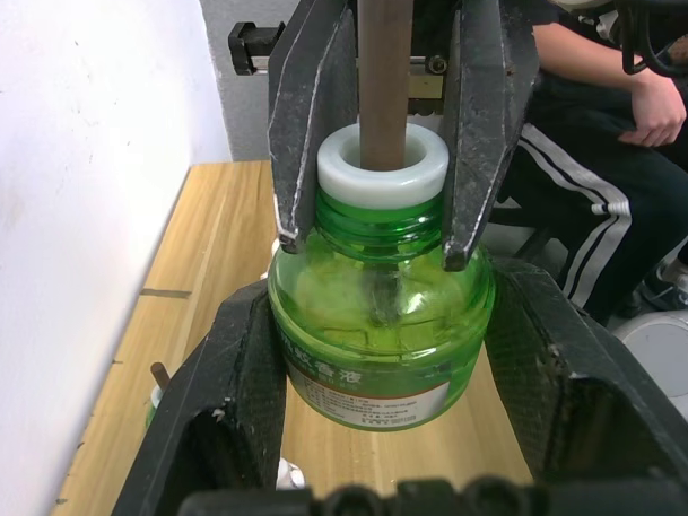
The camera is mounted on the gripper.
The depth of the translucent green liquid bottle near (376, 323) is 0.07 m.
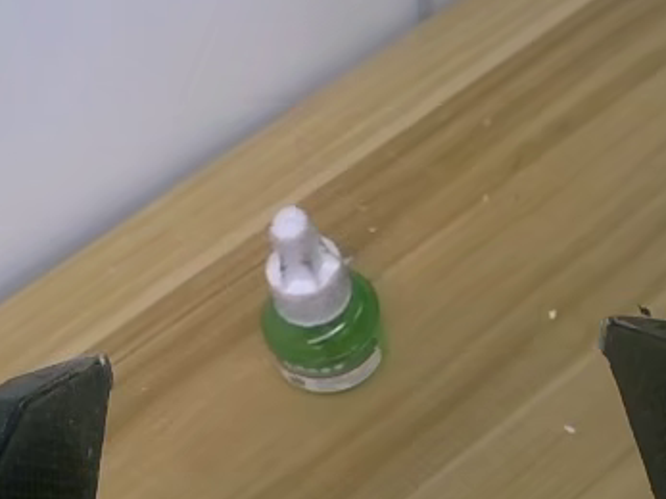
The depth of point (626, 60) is 0.35 m.
